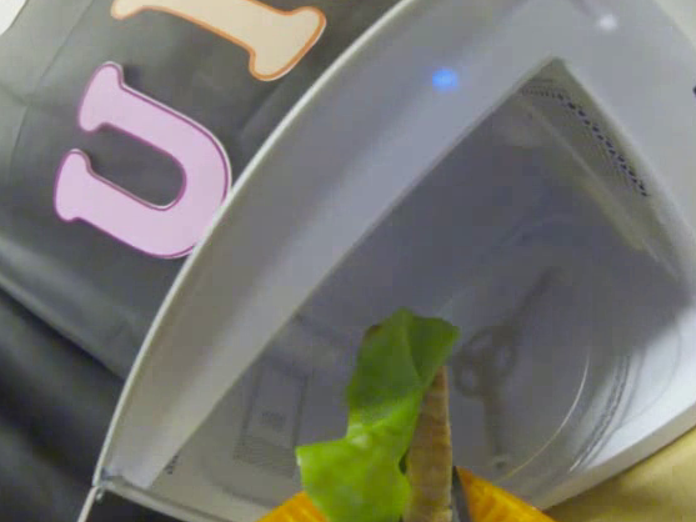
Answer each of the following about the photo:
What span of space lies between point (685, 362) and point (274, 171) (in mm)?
210

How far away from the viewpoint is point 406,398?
115mm

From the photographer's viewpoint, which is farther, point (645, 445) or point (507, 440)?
point (507, 440)

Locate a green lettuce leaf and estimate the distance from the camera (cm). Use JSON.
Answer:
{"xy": [366, 446], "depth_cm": 10.2}

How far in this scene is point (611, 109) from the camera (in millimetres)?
77

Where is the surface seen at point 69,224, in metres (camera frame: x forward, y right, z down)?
(0.587, -0.500, -0.092)

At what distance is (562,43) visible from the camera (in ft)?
0.220

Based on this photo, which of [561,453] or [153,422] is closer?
[153,422]

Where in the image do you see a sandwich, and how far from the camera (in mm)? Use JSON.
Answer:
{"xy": [427, 458], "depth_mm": 112}

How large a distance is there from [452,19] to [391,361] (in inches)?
4.48

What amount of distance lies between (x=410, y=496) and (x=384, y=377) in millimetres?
44

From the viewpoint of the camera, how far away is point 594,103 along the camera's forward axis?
0.081m

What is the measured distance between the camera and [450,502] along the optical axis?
97mm

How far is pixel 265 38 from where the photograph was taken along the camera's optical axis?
0.423 metres

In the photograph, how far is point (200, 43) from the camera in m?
0.423

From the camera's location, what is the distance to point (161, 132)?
49.1cm

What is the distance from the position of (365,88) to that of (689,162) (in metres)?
0.092

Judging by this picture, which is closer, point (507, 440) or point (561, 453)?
point (561, 453)

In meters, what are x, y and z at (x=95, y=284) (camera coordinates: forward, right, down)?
(0.654, -0.483, 0.033)
